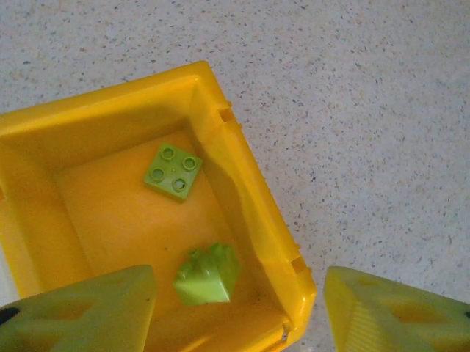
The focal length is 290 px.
how wide would u say the green brick at 173,169 is
I need it in centimetres.
Answer:
3.1
